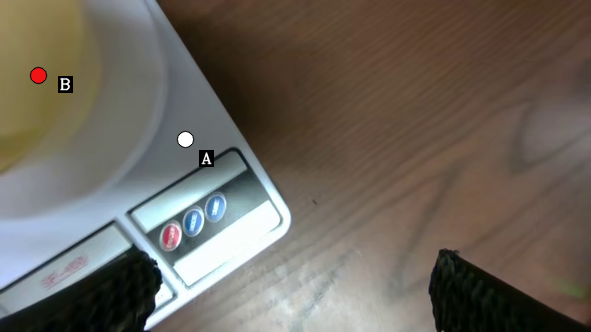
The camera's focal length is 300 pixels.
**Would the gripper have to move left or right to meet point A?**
left

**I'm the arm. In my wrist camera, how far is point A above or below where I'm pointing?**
up 1.5 cm

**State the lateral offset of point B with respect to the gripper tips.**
left 11.1 cm

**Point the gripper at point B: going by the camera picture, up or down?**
up

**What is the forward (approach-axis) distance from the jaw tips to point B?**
approx. 6.1 cm

